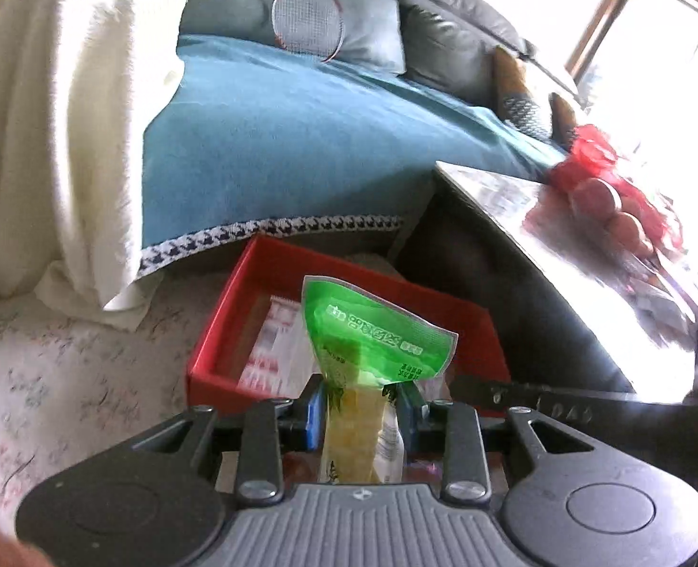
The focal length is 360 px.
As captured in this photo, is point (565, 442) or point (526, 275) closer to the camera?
point (565, 442)

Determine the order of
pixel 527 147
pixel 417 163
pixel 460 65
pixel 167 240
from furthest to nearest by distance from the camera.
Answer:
1. pixel 460 65
2. pixel 527 147
3. pixel 417 163
4. pixel 167 240

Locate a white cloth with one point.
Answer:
[49, 138]

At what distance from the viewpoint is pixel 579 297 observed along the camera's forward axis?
1.090ft

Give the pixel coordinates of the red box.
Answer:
[273,257]

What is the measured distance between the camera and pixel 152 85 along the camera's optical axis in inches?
9.51

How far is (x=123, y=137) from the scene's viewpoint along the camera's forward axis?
0.641 ft

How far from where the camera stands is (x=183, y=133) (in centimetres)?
28.5

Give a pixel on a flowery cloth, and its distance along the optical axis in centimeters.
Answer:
(73, 376), 22.8 centimeters

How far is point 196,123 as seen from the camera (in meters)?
0.29

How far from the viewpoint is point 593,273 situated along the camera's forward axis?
0.41 meters

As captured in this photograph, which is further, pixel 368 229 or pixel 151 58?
pixel 368 229

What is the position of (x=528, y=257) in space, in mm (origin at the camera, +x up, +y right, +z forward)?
(30, 192, 347)

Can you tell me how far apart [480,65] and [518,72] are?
155mm

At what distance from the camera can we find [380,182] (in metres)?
0.41

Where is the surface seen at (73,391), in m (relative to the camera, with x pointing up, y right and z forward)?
(-0.086, -0.231, 0.219)

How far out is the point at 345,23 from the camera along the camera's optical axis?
73.2cm

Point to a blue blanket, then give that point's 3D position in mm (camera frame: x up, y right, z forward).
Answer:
[287,153], at (127, -60, 327)

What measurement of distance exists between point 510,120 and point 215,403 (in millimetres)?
1327

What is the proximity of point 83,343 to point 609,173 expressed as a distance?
2.858 ft

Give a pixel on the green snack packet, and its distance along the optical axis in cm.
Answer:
[373, 338], 14.0 cm

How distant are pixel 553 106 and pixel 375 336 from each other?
1.82m
